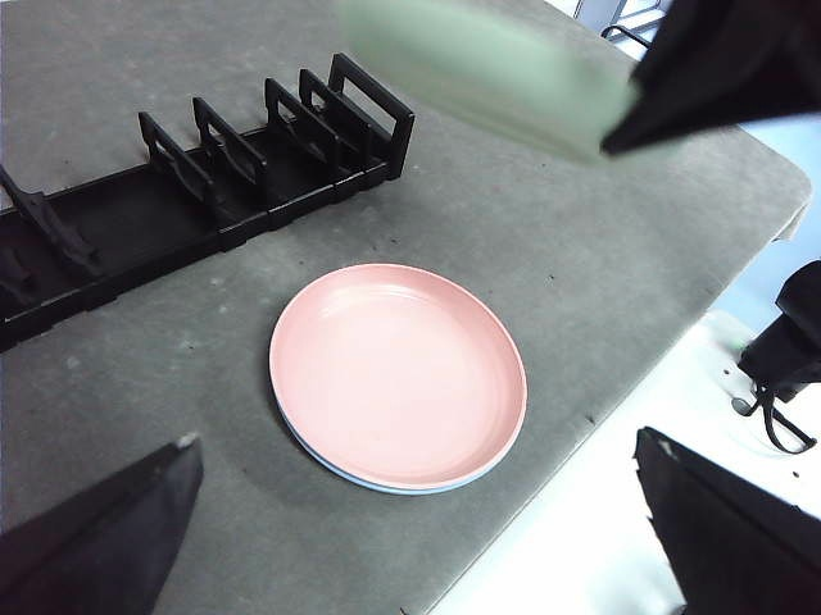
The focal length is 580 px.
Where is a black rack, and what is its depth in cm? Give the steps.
Position in the image: (81, 244)
Endpoints: (160, 126), (215, 252)
Apparent span = √((215 - 160)² + (252 - 126)²) = 137 px
Real span ≈ 11.2 cm
Depth = focal length · real span / apparent span = 580 · 11.2 / 137 = 47.4 cm
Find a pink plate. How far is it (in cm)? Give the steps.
Position in the image: (398, 374)
Endpoints: (280, 318), (516, 436)
Apparent span = √((516 - 280)² + (436 - 318)²) = 264 px
Real span ≈ 20.2 cm
Depth = focal length · real span / apparent span = 580 · 20.2 / 264 = 44.4 cm
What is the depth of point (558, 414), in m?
0.496
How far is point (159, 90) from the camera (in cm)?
64.0
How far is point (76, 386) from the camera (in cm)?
41.5
